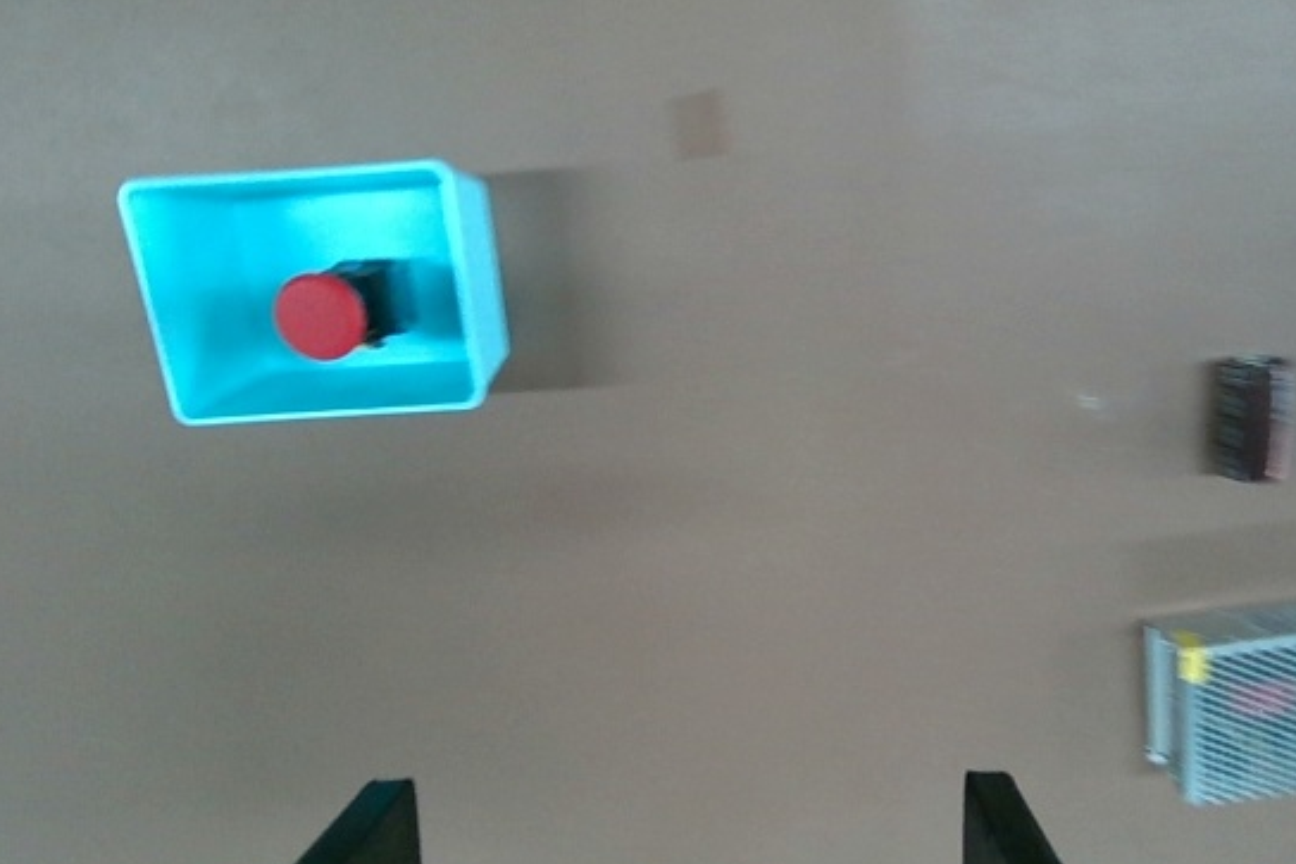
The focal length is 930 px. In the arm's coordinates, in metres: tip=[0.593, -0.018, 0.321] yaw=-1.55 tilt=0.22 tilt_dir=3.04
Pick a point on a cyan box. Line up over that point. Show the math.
Cyan box: at (475, 272)
Going straight down, the gripper lands at: (752, 371)
Offset right in the image ≈ -0.124 m
Offset up in the image ≈ 0.059 m
Image right, in the arm's axes = (cos(yaw), sin(yaw)) = (cos(-1.55), sin(-1.55)) = (0.021, -1.000)
Image up, in the arm's axes = (-sin(yaw), cos(yaw)) = (1.000, 0.021)
Move = offset right × image right + offset up × image up = -0.124 × (0.021, -1.000) + 0.059 × (1.000, 0.021) = (0.056, 0.125) m
New position = tip + move = (0.593, -0.018) + (0.056, 0.125) = (0.649, 0.107) m
Distance to move = √(0.056² + 0.125²) = 0.137 m
Lined up before the move (within 0.02 m)? 0.137 ≥ 0.02, so no
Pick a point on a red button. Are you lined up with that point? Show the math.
Red button: at (322, 312)
Going straight down, the gripper lands at: (752, 371)
Offset right in the image ≈ -0.183 m
Offset up in the image ≈ 0.046 m
Image right, in the arm's axes = (cos(yaw), sin(yaw)) = (cos(-1.55), sin(-1.55)) = (0.021, -1.000)
Image up, in the arm's axes = (-sin(yaw), cos(yaw)) = (1.000, 0.021)
Move = offset right × image right + offset up × image up = -0.183 × (0.021, -1.000) + 0.046 × (1.000, 0.021) = (0.042, 0.184) m
New position = tip + move = (0.593, -0.018) + (0.042, 0.184) = (0.635, 0.166) m
Distance to move = √(0.042² + 0.184²) = 0.189 m
Lined up (within 0.02 m)? 0.189 ≥ 0.02, so no
